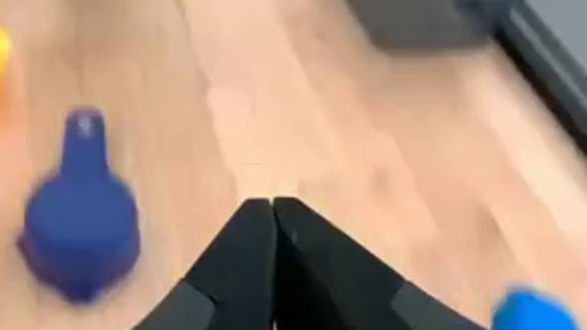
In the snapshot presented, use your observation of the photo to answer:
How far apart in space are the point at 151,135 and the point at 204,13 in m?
0.160

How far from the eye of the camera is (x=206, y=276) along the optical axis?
0.249 ft

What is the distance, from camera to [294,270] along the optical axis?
86 mm

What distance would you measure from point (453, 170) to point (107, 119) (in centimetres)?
27.0

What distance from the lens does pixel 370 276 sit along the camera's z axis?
79mm

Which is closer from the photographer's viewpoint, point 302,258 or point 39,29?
point 302,258

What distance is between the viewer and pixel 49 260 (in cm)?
37.2

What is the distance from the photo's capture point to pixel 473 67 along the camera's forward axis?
0.616 m

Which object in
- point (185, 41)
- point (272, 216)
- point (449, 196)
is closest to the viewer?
point (272, 216)

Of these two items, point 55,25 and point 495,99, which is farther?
point 495,99

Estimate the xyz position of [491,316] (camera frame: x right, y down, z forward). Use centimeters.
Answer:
(12.7, 9.8, 45.5)

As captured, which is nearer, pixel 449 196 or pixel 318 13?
pixel 449 196

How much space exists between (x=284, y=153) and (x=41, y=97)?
193mm

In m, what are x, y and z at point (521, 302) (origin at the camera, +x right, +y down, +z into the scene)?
(0.143, 0.087, 0.448)

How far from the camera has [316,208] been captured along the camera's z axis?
1.568ft

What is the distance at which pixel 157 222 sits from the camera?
440 millimetres

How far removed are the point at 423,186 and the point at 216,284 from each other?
451mm

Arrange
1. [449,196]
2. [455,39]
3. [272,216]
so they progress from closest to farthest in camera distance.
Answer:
[272,216] < [449,196] < [455,39]

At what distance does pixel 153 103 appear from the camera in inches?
19.92

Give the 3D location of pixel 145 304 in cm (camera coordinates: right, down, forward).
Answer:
(-9.2, 8.6, 40.1)

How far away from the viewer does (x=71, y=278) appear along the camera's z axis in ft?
1.238

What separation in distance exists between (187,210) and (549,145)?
12.26 inches

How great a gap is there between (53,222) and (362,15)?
0.363 metres
